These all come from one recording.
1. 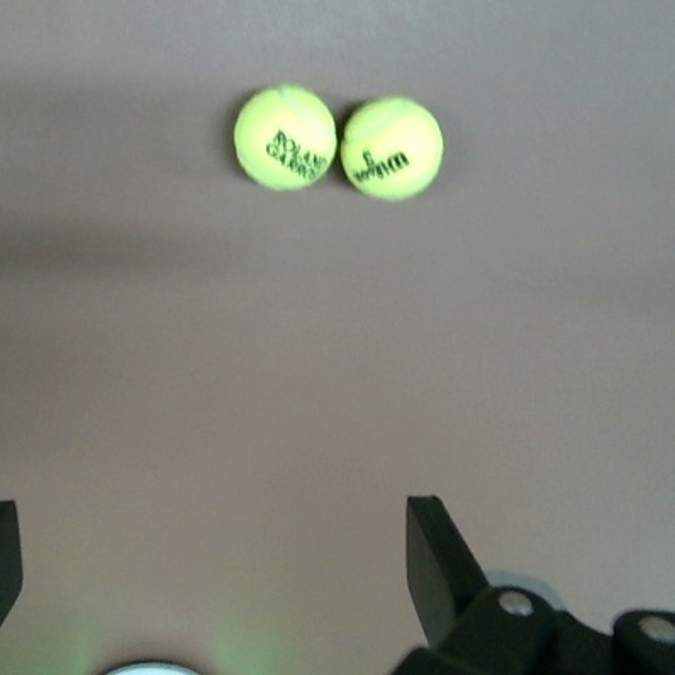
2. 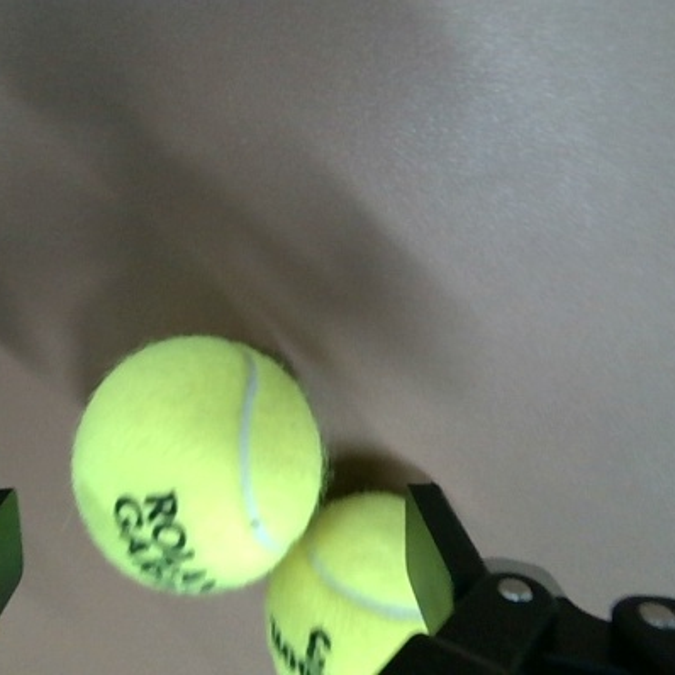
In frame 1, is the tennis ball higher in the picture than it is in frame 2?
Yes
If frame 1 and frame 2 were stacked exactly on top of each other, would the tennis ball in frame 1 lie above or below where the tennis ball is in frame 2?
Above
